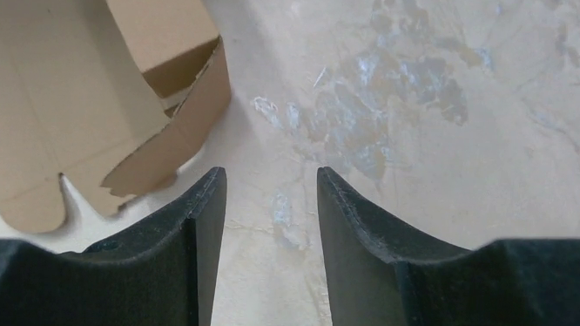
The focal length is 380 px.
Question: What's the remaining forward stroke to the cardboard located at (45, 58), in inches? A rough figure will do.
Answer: 6 inches in the pointing direction.

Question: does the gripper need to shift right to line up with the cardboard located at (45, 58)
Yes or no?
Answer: No.

